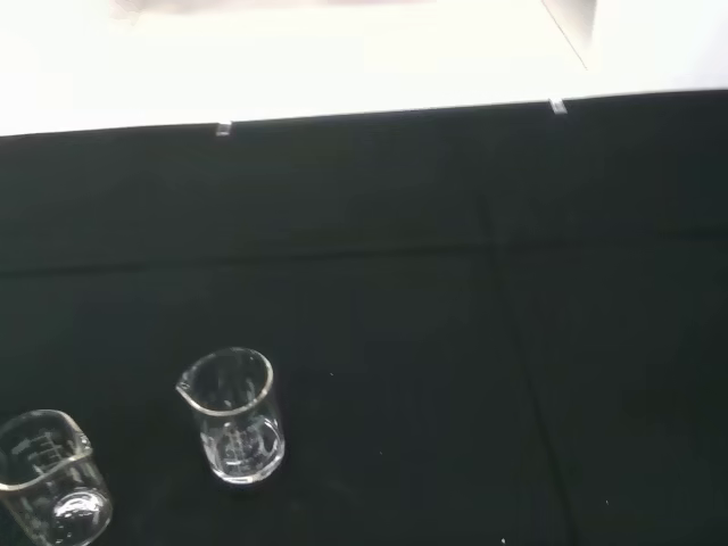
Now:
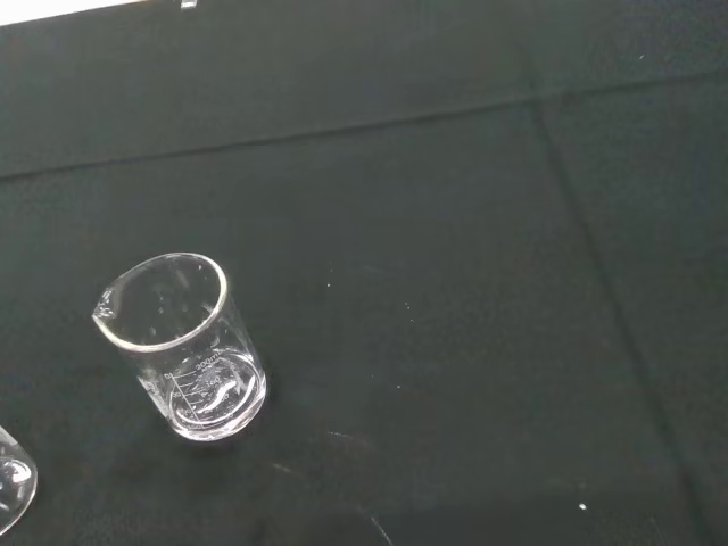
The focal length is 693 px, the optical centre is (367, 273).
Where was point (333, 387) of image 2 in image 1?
[333, 453]
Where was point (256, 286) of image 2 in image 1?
[277, 372]
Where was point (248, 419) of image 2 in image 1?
[270, 470]
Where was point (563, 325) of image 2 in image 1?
[500, 420]
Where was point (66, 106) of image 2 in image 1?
[124, 211]
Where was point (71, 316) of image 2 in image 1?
[133, 384]
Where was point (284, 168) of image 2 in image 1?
[300, 280]
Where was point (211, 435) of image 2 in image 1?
[243, 480]
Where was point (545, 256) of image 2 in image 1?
[491, 367]
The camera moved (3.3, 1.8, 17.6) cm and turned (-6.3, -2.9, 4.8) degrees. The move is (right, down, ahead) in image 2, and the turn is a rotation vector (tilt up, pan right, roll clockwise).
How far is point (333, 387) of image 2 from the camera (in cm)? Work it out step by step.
In image 1: (333, 453)
Lens distortion: small
Corrected for the turn = (333, 453) rotated by (6.3, 2.9, -4.8) degrees = (380, 374)
Parallax in x = 380 - 333 = 47 px
Pixels from centre = 380 - 367 = 13 px
Depth = (focal length * move right - pixels from centre * move ahead) / parallax = (693 * 3.3 - 13 * 17.6) / 47 = (2286.9 - 228.8) / 47 = 2058.1 / 47 = 43.8 cm
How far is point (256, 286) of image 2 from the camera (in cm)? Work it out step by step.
In image 1: (277, 372)
Lens distortion: small
Corrected for the turn = (277, 372) rotated by (6.3, 2.9, -4.8) degrees = (318, 301)
Parallax in x = 318 - 256 = 62 px
Pixels from centre = 318 - 367 = -49 px
Depth = (focal length * move right - pixels from centre * move ahead) / parallax = (693 * 3.3 - (-49) * 17.6) / 62 = (2286.9 - (-862.4)) / 62 = 3149.3 / 62 = 50.8 cm
